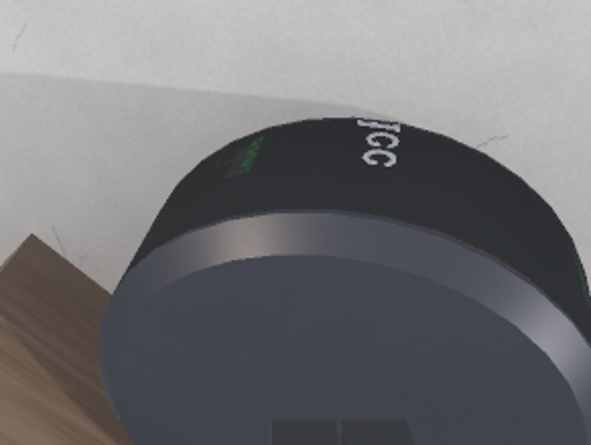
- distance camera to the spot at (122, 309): 0.112 meters.
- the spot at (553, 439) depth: 0.108 meters.
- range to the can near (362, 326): 0.102 meters.
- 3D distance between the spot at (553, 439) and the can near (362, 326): 0.034 meters.
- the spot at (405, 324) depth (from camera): 0.100 meters.
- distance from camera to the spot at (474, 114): 0.117 meters.
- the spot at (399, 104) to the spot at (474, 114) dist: 0.012 meters.
